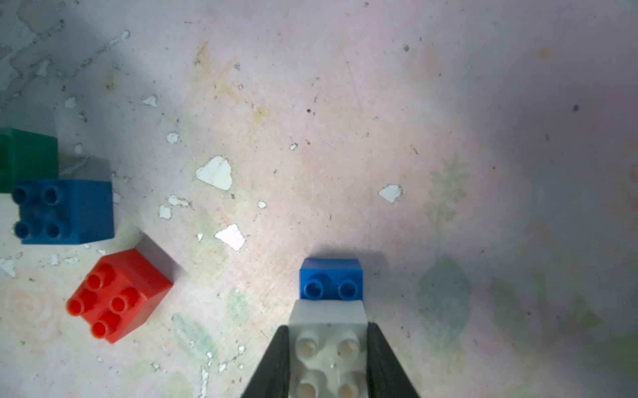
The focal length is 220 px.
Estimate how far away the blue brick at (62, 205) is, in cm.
10.3
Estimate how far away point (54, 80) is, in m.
0.130
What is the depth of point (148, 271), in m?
0.126
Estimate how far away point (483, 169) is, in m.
0.122
